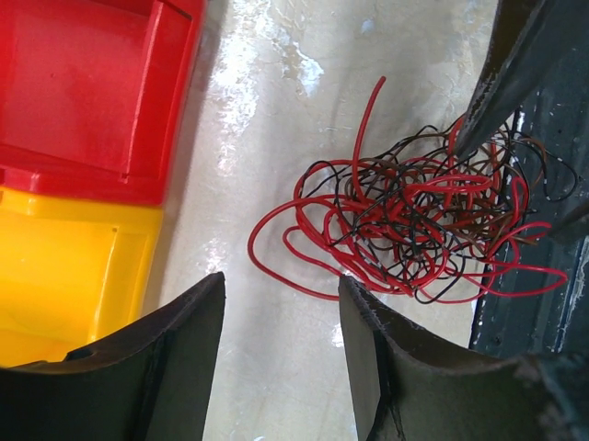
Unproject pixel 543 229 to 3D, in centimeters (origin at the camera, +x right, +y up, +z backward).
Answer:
(16.9, -0.4, -24.7)

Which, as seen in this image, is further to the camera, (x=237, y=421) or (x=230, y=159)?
(x=237, y=421)

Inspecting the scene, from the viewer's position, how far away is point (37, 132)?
22.5 centimetres

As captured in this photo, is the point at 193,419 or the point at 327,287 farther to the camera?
the point at 327,287

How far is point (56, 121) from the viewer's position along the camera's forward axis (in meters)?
0.224

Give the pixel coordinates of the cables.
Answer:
(416, 220)

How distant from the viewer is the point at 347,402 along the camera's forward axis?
26.1 centimetres

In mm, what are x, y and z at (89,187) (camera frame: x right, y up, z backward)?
(-103, 17, -174)

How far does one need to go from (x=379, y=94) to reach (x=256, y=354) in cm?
19.6

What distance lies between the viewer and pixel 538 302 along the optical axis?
0.252 m

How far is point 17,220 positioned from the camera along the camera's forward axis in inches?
9.12

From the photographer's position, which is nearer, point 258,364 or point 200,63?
point 200,63

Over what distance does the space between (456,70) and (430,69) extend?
0.71 inches

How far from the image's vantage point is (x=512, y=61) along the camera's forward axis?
9.3 cm

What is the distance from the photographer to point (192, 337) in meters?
0.101

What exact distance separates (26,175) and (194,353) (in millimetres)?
119

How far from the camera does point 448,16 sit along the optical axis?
9.00 inches

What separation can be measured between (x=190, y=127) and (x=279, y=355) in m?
0.167
